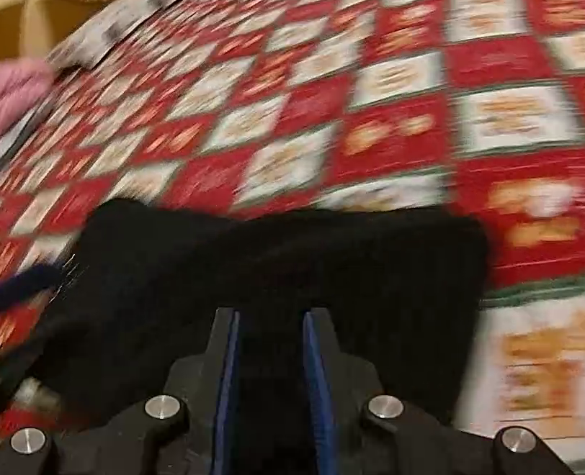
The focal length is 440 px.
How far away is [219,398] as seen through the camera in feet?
0.274

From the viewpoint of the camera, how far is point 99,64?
3.533ft

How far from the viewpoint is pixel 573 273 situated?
0.569 feet

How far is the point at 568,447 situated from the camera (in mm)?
125

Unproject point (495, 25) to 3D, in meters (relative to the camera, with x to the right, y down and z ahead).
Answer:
(0.214, -0.214, 0.387)

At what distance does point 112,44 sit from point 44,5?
464mm

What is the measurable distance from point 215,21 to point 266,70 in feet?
1.394

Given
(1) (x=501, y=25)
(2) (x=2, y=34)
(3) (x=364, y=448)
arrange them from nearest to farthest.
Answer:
(3) (x=364, y=448)
(1) (x=501, y=25)
(2) (x=2, y=34)

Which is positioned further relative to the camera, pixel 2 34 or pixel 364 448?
pixel 2 34

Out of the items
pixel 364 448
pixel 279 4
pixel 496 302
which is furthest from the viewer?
pixel 279 4

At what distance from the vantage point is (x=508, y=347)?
16.8 cm

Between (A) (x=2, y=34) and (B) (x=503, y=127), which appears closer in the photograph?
(B) (x=503, y=127)

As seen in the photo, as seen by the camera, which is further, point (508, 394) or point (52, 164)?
point (52, 164)

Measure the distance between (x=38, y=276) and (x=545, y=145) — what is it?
307mm

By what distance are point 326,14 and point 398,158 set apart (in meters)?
0.444

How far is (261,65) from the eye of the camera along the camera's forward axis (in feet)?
1.848

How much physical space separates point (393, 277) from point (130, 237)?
0.627ft

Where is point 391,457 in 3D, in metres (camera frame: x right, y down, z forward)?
(0.017, 0.038, 0.068)

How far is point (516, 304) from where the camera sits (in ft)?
0.590

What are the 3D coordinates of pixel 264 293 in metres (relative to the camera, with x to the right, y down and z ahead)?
(-0.013, 0.026, 0.205)

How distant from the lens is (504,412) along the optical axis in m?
0.150

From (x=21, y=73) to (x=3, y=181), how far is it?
349 mm

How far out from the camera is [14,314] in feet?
1.239
